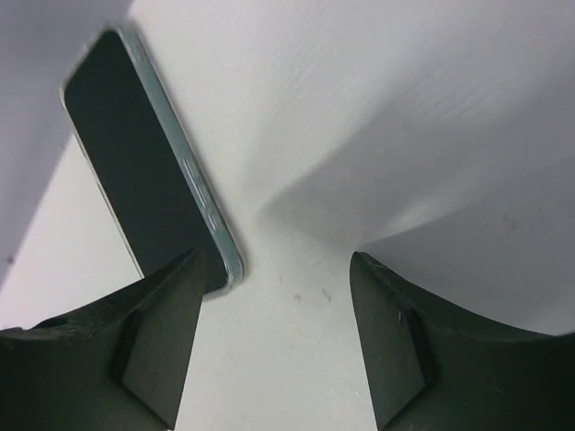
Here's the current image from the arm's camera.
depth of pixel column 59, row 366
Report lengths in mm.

About 53 millimetres.

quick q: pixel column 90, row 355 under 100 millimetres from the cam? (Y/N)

Y.

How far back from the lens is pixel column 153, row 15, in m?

0.174 metres.

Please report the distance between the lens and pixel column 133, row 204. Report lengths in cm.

20.5 centimetres.

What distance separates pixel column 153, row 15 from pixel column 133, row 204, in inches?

3.9 inches or so.

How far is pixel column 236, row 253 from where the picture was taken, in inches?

It's roughly 7.2 inches from the lens.

